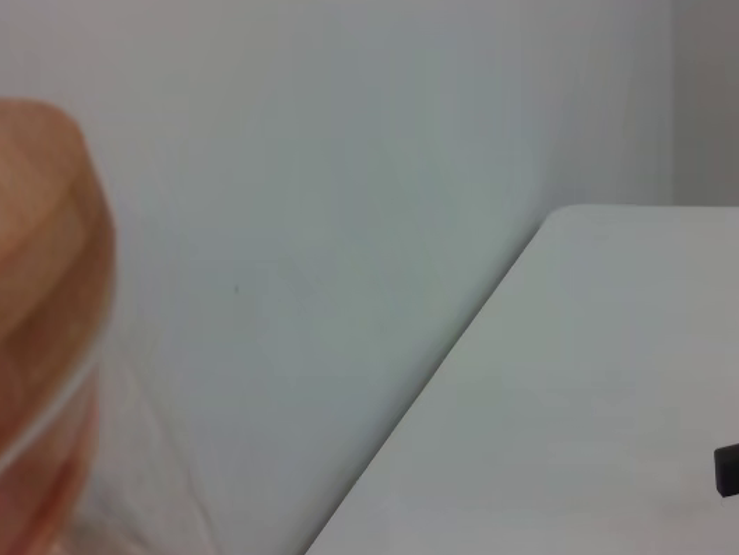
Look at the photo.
Tell me the distance between the camera and the spot at pixel 164,488. I need it in mm.
Answer:
Approx. 384 millimetres
Looking at this photo, what's the depth of the spot at pixel 435,228? I need it in mm.
Answer:
Approx. 580 millimetres
How long would a straight line from the spot at pixel 122,227 to the spot at pixel 299,106 be? I need it in mm.
Answer:
Approx. 131 millimetres
Distance of the spot at pixel 299,106 from camera < 740 millimetres?
Answer:
Yep
Find the distance between the spot at pixel 87,80 and the camera. I need it in mm.
Answer:
Approx. 321 millimetres
Let me know the depth of the spot at pixel 122,227. I need it in mm.
Answer:
Approx. 342 millimetres
How distant is the spot at pixel 632,536 from the spot at pixel 164,488? I need it in mm.
Answer:
Approx. 236 millimetres
